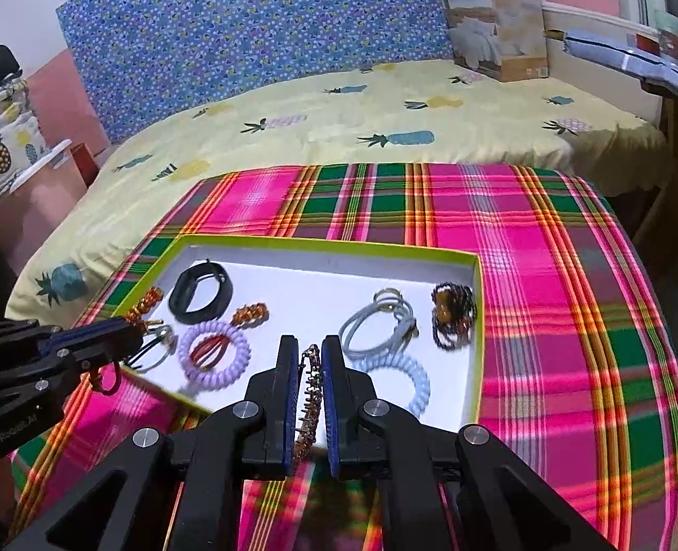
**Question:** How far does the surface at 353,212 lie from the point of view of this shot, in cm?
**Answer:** Somewhere near 33.6cm.

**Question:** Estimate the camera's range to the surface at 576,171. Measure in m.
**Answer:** Looks like 0.563m.

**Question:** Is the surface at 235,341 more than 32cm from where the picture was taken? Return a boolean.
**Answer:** false

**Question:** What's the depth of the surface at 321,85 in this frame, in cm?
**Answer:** Close to 113.5cm.

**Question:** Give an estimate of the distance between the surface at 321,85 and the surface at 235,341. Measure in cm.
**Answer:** Around 122.2cm, point to point.

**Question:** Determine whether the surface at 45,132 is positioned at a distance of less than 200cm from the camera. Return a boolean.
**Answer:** true

